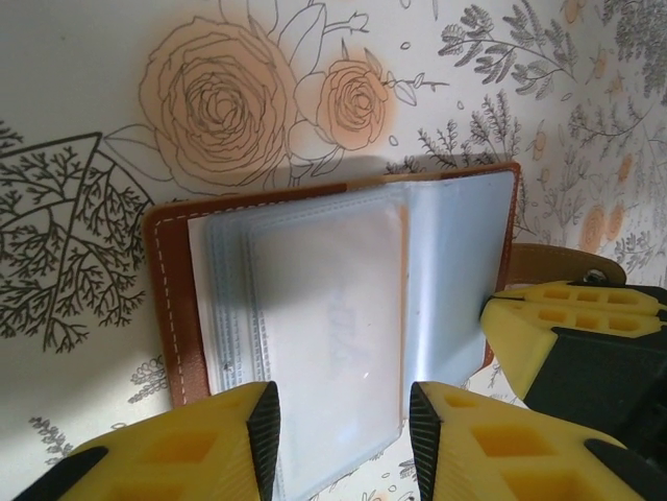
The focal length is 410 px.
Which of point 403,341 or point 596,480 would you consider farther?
point 403,341

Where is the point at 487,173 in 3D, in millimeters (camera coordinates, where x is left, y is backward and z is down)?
(-59, -160, -30)

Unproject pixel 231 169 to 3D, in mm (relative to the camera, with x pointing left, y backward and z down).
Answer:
(27, -104, -21)

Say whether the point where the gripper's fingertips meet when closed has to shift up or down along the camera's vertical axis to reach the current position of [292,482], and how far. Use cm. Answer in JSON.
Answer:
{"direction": "down", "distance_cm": 4.0}

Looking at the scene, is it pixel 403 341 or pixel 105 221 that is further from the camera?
pixel 403 341

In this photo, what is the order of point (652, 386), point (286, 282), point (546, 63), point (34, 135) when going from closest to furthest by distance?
point (34, 135) < point (286, 282) < point (652, 386) < point (546, 63)

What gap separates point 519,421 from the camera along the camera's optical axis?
7.0 centimetres

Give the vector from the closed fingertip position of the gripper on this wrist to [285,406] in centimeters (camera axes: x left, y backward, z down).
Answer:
(1.7, -2.5, 1.1)

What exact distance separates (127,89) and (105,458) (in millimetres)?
71

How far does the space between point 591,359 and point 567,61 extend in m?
0.144

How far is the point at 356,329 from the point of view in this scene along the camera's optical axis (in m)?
0.128

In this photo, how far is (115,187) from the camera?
0.088 meters

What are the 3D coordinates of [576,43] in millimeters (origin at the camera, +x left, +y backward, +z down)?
(-118, -198, -102)

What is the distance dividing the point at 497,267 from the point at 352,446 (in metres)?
0.100

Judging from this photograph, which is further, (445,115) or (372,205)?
(445,115)

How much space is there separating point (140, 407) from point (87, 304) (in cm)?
3.1

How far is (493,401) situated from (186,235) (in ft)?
0.246

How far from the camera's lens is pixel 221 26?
0.094 metres

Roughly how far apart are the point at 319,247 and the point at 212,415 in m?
0.052

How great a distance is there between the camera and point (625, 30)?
0.229 m

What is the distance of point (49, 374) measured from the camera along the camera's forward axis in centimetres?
8.9

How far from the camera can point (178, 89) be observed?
9.2cm

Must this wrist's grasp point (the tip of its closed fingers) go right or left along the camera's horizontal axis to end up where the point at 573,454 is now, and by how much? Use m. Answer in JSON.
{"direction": "right", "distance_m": 0.033}

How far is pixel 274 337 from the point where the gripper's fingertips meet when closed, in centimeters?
2.7

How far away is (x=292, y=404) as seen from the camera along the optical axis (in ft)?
0.395

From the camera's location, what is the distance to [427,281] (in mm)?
148

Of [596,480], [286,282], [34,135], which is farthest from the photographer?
[286,282]
